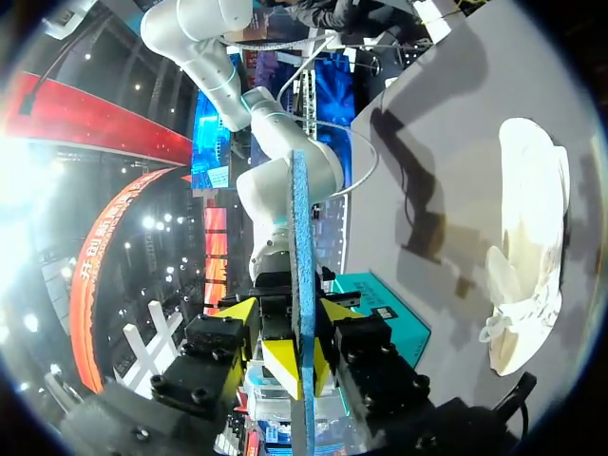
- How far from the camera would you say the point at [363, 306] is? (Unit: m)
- 0.447 metres
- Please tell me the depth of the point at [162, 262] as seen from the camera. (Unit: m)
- 4.815 metres
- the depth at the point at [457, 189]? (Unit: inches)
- 10.7 inches
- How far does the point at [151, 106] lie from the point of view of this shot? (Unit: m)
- 3.537 metres
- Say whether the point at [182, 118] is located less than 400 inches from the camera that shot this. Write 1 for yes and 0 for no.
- 1
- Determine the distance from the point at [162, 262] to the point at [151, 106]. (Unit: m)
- 4.394 metres
